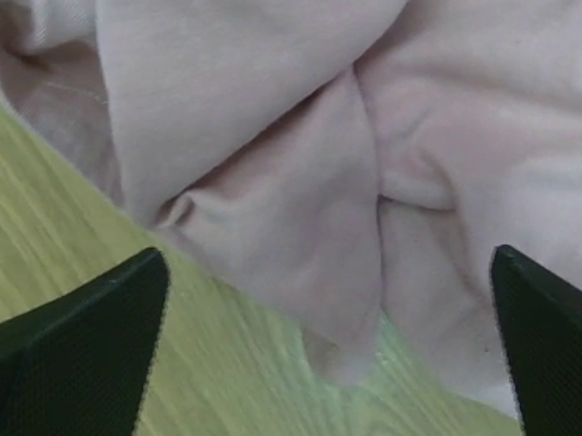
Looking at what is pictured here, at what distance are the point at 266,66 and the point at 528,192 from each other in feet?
0.270

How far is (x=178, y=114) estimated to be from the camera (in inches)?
5.45

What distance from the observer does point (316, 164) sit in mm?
152

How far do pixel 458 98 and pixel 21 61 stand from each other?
0.371ft

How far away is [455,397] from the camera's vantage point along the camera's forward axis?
196 millimetres

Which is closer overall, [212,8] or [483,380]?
[212,8]

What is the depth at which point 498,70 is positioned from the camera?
155 mm

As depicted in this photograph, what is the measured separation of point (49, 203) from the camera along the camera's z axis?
19.6 cm

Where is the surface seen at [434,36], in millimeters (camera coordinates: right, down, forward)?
(39, -49, 161)

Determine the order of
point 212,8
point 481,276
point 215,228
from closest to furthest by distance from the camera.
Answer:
point 212,8 < point 215,228 < point 481,276

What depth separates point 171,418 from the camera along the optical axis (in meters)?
0.212

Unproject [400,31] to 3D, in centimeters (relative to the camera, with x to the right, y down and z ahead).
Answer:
(3.0, -5.1, 16.1)

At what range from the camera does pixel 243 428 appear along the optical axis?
21.0 cm

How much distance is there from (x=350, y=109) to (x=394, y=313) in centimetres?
7.0

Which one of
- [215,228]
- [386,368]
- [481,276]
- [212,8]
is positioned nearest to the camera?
[212,8]

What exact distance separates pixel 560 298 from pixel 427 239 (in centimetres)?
7.8

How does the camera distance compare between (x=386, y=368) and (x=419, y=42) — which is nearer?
(x=419, y=42)

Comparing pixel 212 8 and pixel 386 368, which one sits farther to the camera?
pixel 386 368

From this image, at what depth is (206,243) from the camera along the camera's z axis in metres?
0.159

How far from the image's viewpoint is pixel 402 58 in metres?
0.161

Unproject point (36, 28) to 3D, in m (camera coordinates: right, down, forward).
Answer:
(-0.061, -0.045, 0.149)

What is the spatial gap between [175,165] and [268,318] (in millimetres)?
71

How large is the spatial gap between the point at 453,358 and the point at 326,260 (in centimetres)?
6.1
